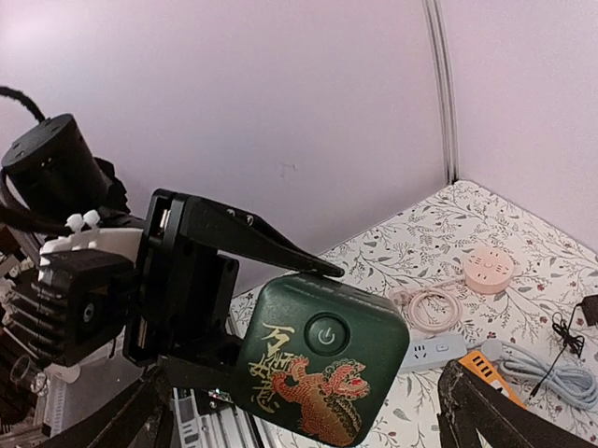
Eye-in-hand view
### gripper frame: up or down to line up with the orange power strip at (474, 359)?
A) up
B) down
B

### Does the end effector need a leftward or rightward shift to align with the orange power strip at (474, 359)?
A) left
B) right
B

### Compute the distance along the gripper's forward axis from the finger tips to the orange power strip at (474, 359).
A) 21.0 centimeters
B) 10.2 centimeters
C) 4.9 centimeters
A

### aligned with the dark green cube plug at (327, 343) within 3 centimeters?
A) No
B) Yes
B

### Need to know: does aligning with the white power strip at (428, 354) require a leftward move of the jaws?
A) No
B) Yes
A

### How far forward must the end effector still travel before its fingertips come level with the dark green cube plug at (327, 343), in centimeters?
1.2 centimeters

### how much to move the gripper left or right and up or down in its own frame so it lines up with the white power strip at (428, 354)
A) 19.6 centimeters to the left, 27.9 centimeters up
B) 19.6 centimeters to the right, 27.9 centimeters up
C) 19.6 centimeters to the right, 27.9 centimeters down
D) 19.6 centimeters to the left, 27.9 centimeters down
C

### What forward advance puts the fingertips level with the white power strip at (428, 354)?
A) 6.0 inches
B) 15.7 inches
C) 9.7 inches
C

